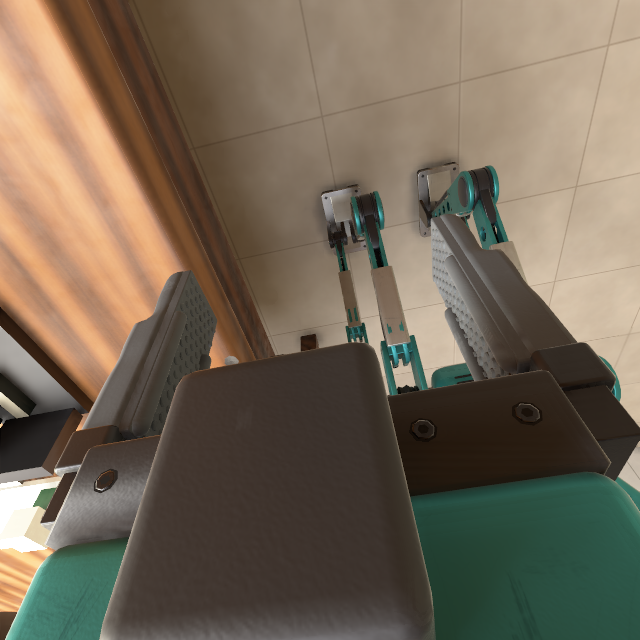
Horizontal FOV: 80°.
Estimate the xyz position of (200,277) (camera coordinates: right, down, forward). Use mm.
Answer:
(-117, -42, 374)

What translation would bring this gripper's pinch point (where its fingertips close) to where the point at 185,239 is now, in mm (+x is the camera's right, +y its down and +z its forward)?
(-124, -56, 199)

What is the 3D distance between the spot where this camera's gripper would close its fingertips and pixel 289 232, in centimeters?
106.4

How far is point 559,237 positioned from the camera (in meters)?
1.241

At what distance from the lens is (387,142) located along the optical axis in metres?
1.028

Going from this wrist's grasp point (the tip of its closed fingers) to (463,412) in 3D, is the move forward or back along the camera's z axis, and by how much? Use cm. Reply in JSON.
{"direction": "back", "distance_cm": 8.9}

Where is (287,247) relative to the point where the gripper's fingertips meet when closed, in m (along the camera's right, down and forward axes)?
(-0.102, -0.213, 1.062)

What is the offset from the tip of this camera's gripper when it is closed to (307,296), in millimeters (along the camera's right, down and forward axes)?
(-42, -64, 1191)

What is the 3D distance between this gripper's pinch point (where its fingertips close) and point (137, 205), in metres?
0.227

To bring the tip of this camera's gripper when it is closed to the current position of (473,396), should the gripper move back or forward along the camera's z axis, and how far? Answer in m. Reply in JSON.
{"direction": "back", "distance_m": 0.087}

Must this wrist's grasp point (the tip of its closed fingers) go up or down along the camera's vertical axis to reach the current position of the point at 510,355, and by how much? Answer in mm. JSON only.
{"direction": "down", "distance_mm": 28}

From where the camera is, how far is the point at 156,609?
3.5cm

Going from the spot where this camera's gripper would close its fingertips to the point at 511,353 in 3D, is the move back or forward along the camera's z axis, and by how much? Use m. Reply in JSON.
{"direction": "back", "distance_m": 0.069}

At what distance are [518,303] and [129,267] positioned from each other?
1.118 ft

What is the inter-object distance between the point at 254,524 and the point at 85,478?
2.12 inches

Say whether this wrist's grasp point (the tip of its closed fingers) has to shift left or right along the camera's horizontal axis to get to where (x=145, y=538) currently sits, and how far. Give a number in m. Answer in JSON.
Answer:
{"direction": "left", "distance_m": 0.017}

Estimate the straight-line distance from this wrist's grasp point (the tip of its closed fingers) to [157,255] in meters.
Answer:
0.238

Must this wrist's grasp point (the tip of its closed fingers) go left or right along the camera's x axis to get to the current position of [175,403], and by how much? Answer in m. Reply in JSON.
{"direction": "left", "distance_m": 0.019}

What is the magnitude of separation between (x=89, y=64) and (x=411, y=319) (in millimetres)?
1297

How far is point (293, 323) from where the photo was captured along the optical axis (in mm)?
1426
